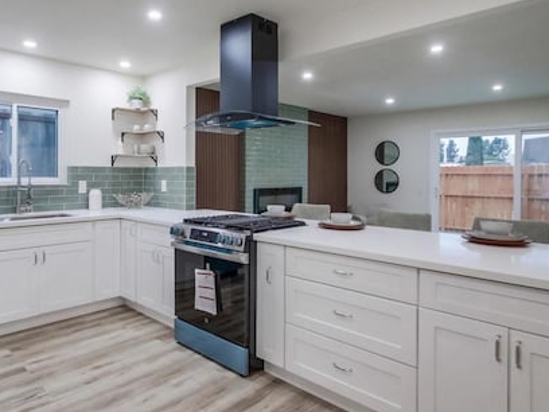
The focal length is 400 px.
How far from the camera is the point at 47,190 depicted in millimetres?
3753

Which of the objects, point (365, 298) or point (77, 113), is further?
point (77, 113)

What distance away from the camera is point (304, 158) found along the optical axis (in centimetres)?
688

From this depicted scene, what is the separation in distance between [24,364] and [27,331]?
64 centimetres

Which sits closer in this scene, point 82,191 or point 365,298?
point 365,298

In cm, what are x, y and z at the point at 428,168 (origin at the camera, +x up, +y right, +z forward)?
(65, 259, 724)

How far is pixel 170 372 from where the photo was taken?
2.58m

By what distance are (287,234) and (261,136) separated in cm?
349

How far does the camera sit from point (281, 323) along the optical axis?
2466 mm

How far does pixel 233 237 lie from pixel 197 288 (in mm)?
515

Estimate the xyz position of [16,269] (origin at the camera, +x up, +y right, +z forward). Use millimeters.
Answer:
(-507, -2042, 3006)

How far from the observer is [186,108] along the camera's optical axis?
13.1 ft

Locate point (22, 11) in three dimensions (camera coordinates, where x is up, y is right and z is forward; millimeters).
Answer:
(1373, -1781, 2599)

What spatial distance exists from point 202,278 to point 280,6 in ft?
6.38

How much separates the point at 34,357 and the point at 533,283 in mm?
2928

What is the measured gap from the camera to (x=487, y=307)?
176 centimetres

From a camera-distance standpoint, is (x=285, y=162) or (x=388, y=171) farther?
(x=388, y=171)

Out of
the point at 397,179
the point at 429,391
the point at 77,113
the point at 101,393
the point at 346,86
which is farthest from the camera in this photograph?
the point at 397,179

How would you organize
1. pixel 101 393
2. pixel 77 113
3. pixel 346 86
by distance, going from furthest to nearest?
pixel 346 86, pixel 77 113, pixel 101 393

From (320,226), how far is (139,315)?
189 cm

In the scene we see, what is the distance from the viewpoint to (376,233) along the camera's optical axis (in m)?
2.70

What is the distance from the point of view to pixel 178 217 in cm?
349

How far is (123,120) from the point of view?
4268mm
